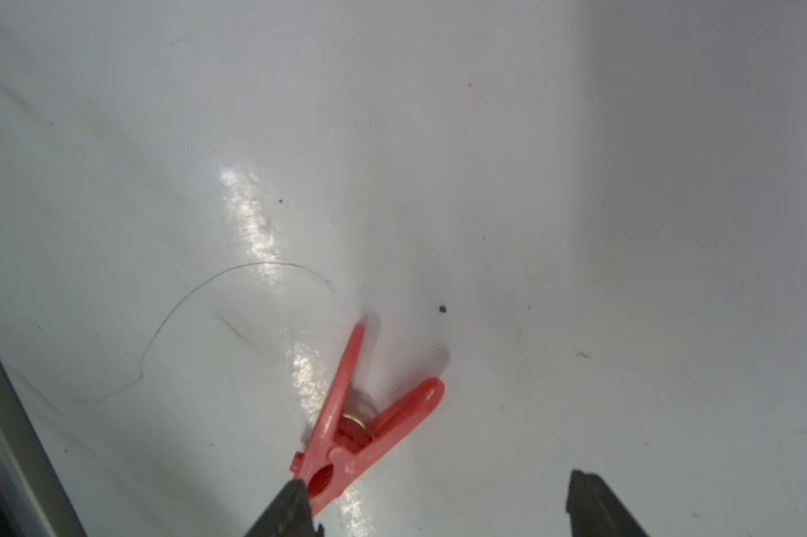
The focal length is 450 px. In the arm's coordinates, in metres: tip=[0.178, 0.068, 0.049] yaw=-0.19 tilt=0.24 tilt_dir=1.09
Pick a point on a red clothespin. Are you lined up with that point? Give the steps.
Red clothespin: at (344, 448)
Where the gripper would land: (416, 394)
Error right in the image ≈ -0.021 m
Error up in the image ≈ -0.012 m
Image right, in the arm's axes = (cos(yaw), sin(yaw)) = (cos(-0.19), sin(-0.19)) = (0.982, -0.189)
Image up, in the arm's axes = (-sin(yaw), cos(yaw)) = (0.189, 0.982)
Move = error right · image right + error up · image up = -0.021 · (0.982, -0.189) + (-0.012) · (0.189, 0.982) = (-0.023, -0.008) m
Goal = tip + move = (0.178, 0.068) + (-0.023, -0.008) = (0.155, 0.060) m
Distance to move = √((-0.023)² + (-0.008)²) = 0.024 m
Lined up (within 0.02 m)? 0.024 ≥ 0.02, so no
